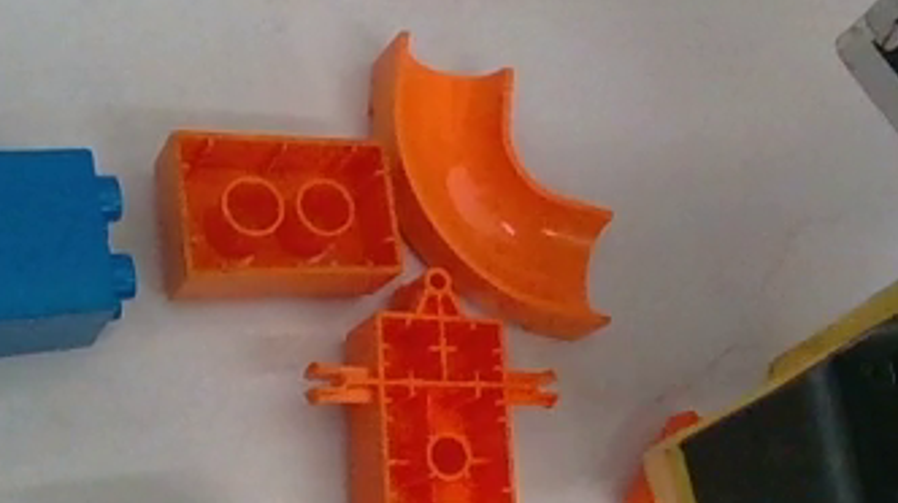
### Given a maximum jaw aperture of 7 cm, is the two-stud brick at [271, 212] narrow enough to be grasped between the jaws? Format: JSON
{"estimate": true}

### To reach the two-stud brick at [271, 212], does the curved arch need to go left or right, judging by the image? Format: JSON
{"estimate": "left"}

